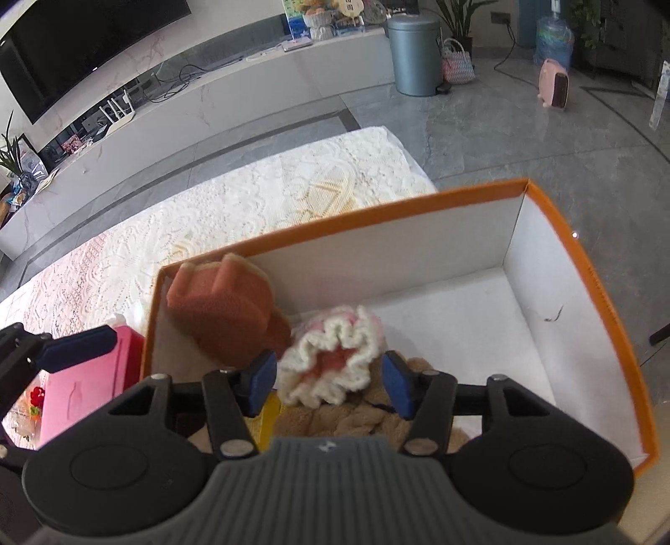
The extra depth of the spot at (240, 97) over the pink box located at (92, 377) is 45.2 in.
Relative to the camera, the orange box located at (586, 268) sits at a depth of 6.1 in.
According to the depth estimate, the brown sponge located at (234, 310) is 7.9 in from the camera.
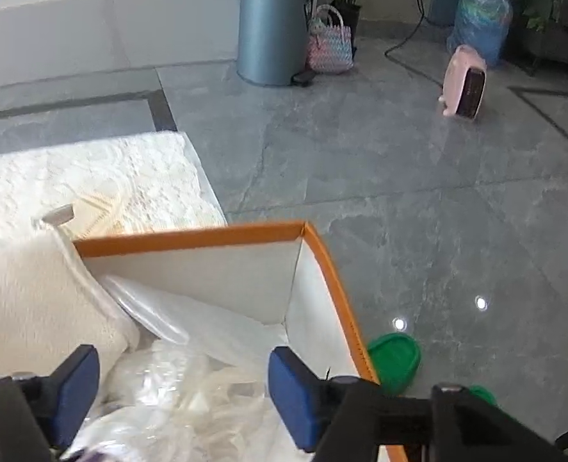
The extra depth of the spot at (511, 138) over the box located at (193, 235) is 52.8 in.
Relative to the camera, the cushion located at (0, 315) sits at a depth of 9.1 in.
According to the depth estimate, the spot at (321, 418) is 3.7 in from the camera.
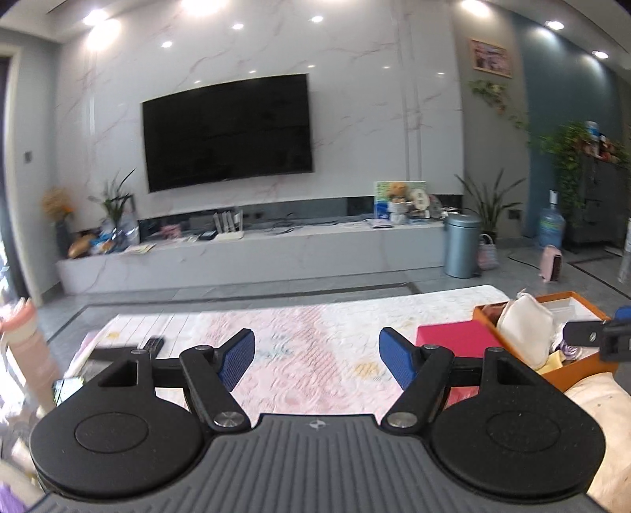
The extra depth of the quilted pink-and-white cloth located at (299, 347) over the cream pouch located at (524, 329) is 7.6 in.
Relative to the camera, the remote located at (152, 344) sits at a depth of 23.6 in.
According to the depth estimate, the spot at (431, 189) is 81.6 in from the camera.
